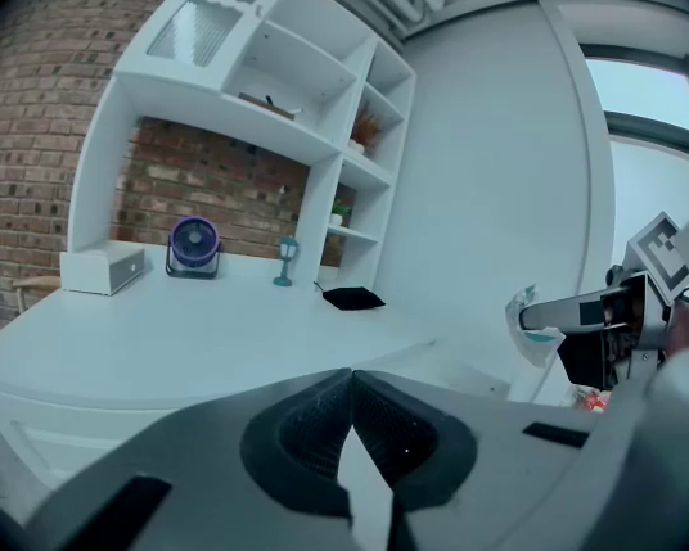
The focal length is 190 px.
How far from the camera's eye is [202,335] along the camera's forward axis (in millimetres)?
280

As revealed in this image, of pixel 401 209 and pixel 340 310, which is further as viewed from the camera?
pixel 401 209

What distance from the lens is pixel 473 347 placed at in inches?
24.25

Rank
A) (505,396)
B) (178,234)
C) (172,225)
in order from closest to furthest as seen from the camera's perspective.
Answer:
1. (505,396)
2. (178,234)
3. (172,225)

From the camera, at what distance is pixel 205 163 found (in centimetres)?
58.1

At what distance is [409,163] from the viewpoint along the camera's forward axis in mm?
876

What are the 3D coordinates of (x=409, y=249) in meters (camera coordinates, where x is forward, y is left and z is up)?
(0.856, -0.296, 0.118)

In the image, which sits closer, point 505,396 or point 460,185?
point 505,396

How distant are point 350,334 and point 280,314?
0.573 ft

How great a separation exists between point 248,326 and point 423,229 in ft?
2.513

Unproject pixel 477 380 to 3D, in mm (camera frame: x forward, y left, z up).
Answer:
(431, -364, -292)

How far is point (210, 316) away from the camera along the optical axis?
1.143ft

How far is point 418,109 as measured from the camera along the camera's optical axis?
836 millimetres

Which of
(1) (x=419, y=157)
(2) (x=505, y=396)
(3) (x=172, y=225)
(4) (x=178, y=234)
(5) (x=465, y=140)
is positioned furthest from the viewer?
(1) (x=419, y=157)

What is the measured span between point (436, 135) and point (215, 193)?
1.014 metres

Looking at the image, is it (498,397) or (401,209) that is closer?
(498,397)

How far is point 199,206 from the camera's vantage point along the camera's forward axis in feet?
2.026

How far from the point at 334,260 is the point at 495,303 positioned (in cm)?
76.9

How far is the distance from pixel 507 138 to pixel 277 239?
1071 millimetres

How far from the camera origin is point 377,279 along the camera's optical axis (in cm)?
97.7

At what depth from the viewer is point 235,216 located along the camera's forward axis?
712mm

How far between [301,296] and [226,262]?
314 millimetres

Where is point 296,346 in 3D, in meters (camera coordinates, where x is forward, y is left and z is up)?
(0.336, 0.088, -0.128)
